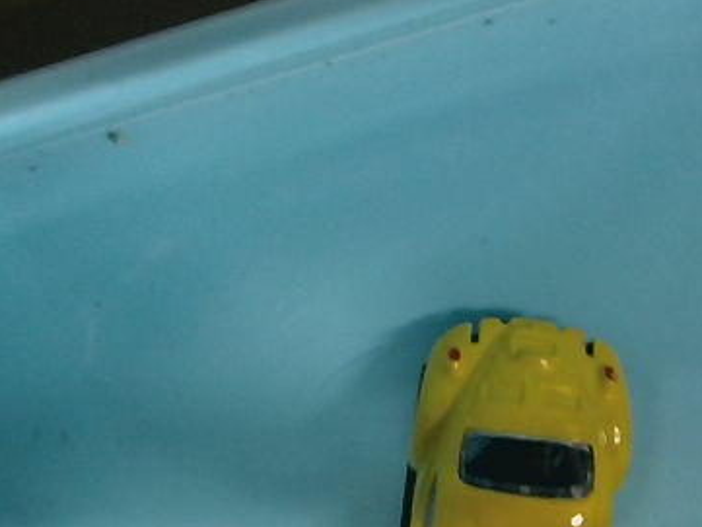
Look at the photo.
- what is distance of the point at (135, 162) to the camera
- ~19.9 cm
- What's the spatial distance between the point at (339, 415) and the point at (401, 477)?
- ~2.1 cm
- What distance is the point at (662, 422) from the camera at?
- ~20.3 cm
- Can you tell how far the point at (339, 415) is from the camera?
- ~21.1 cm
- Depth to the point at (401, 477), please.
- ~21.3 cm
